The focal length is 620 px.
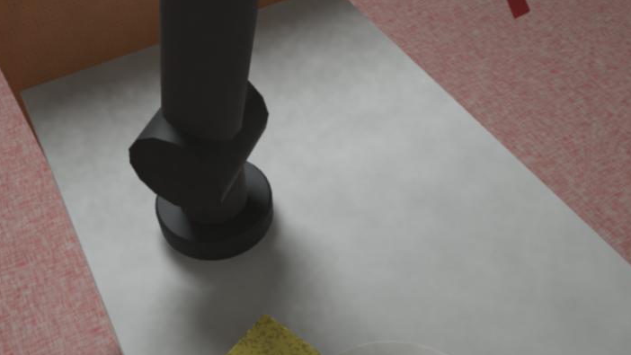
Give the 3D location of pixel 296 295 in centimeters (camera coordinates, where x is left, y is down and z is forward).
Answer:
(2.1, 13.0, 68.0)

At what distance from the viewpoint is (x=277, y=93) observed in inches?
35.18

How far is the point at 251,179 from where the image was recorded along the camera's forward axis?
2.439 ft

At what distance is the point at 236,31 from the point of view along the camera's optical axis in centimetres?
49.5

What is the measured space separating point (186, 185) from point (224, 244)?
0.322 feet

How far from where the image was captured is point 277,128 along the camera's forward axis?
84.9 cm

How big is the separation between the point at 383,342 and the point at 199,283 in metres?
0.215

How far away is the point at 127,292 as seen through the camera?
26.82 inches

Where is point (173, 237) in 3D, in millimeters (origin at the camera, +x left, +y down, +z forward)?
(160, 68, 692)

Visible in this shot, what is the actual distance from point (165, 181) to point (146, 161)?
0.029m

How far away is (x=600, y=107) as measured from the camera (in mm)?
2013

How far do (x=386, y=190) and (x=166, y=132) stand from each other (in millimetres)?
307

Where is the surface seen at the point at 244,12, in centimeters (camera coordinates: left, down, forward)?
(5.5, -12.9, 48.4)

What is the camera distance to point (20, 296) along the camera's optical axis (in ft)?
5.130

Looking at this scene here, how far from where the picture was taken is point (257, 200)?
72.2 cm

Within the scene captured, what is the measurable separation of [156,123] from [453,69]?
1688mm

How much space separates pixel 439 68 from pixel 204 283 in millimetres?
1624

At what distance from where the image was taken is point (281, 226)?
0.741m
